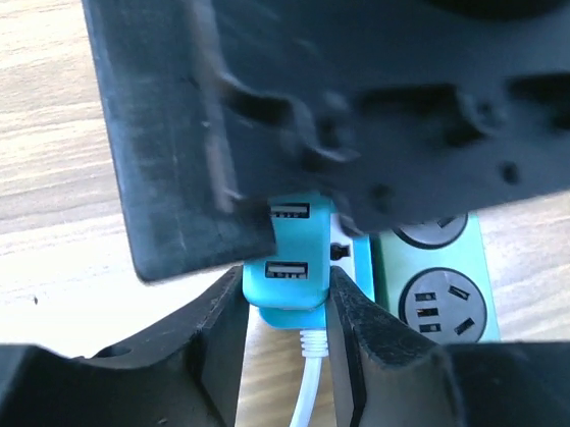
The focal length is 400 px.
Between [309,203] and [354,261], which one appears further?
[354,261]

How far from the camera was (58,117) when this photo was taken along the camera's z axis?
22.2cm

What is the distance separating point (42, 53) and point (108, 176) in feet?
0.288

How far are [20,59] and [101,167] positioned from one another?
84 millimetres

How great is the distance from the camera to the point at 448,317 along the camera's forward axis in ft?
0.517

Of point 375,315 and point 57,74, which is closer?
point 375,315

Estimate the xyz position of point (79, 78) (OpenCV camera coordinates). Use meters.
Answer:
(-0.114, -0.075, 0.229)

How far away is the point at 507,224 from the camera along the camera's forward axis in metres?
0.200

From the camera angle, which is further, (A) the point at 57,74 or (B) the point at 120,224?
(A) the point at 57,74

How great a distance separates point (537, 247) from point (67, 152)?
0.250 metres

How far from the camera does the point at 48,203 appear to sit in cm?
20.8

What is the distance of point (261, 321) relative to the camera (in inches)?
3.59

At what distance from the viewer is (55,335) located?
0.190 m

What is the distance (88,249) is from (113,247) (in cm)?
1.3

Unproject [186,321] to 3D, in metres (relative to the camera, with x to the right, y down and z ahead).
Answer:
(-0.024, 0.027, 0.099)

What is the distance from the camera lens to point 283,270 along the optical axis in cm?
13.3

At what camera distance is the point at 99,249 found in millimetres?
201

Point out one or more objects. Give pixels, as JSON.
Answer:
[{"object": "white cable", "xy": [302, 408]}]
